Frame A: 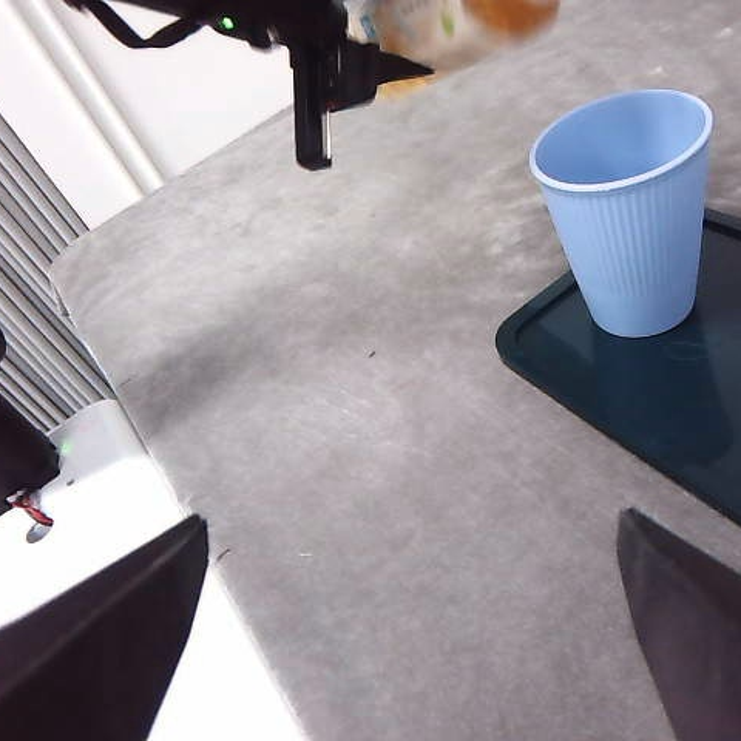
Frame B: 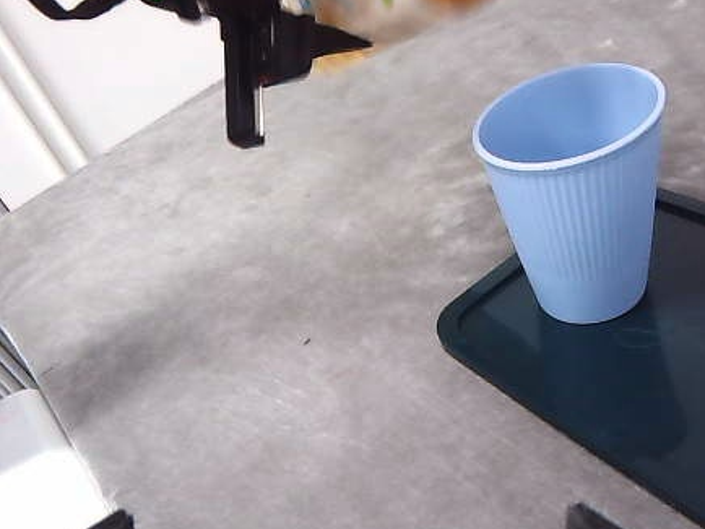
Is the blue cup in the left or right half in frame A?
Right
